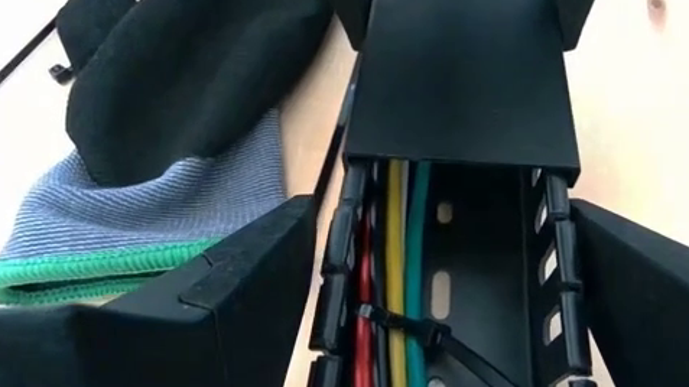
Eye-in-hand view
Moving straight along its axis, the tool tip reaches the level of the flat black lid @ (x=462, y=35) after 2.4 cm.
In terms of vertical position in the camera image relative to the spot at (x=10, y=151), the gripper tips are further down.
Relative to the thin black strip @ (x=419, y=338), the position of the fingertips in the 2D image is higher.
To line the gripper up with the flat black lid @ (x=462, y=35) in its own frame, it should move 0.5 cm right and 4.0 cm up.
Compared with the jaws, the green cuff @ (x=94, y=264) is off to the left.
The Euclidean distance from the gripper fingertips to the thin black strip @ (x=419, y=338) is 2.7 cm.
